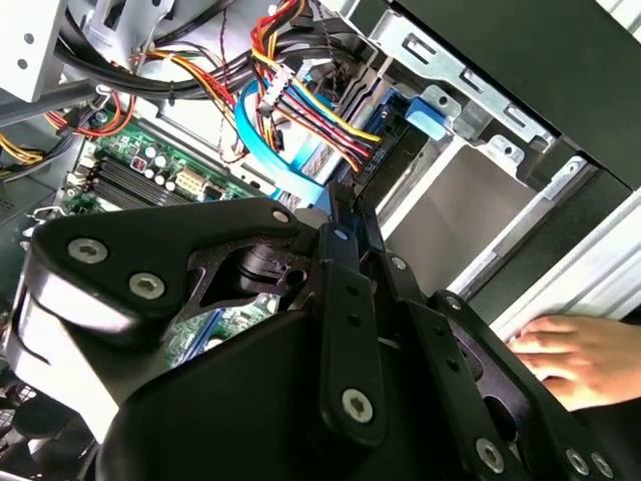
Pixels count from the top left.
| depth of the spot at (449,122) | 16.2 cm |
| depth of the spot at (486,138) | 16.5 cm |
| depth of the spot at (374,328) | 8.5 cm |
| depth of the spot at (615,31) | 13.2 cm |
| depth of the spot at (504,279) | 17.7 cm |
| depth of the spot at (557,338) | 39.0 cm |
